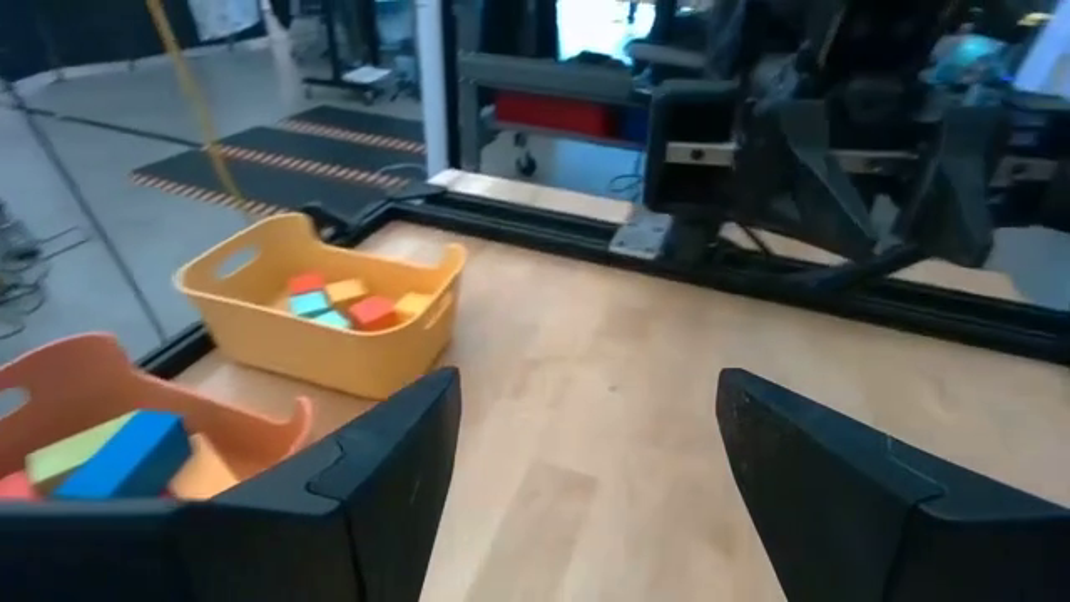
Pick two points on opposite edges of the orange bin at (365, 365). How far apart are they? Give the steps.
True size ≈ 21.4 cm
Opposite edges: (176, 275), (452, 328)
Apparent size = √((452 - 176)² + (328 - 275)²) = 281 px
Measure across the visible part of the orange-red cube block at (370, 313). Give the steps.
True size ≈ 3.6 cm
Opposite edges: (352, 319), (393, 307)
Apparent size = √((393 - 352)² + (319 - 307)²) = 43 px
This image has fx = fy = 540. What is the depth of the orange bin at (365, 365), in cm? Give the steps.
Depth = focal length × true size / apparent size = 540 × 21.4 / 281 = 41.1 cm
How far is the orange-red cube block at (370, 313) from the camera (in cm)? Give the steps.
Depth = focal length × true size / apparent size = 540 × 3.6 / 43 = 45.2 cm
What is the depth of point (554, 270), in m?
0.60
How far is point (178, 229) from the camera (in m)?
2.53
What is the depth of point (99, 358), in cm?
35.8
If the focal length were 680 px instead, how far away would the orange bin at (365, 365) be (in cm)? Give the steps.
Depth = focal length × true size / apparent size = 680 × 21.4 / 281 = 51.8 cm
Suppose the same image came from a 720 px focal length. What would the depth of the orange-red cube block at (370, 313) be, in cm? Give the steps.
Depth = focal length × true size / apparent size = 720 × 3.6 / 43 = 60.3 cm
